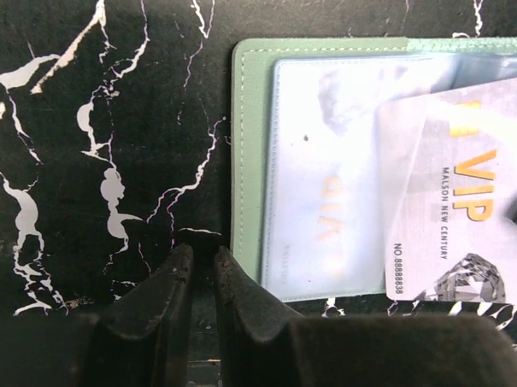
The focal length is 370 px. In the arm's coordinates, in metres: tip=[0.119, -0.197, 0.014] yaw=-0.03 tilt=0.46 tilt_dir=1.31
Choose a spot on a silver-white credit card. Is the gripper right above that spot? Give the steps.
Silver-white credit card: pixel (467, 214)
Where the gripper would land: (201, 251)
Offset right in the image ≈ 0.097 m
Offset up in the image ≈ 0.021 m
Image right, in the arm's axes = (cos(yaw), sin(yaw)) = (cos(-0.03), sin(-0.03)) = (1.000, -0.030)
Image up, in the arm's axes = (-sin(yaw), cos(yaw)) = (0.030, 1.000)
Move = offset right × image right + offset up × image up = 0.097 × (1.000, -0.030) + 0.021 × (0.030, 1.000) = (0.098, 0.018) m
Target = tip + move = (0.119, -0.197) + (0.098, 0.018) = (0.217, -0.179) m
Length of the move = √(0.098² + 0.018²) = 0.100 m
Lined up (within 0.02 m)? 0.100 ≥ 0.02, so no
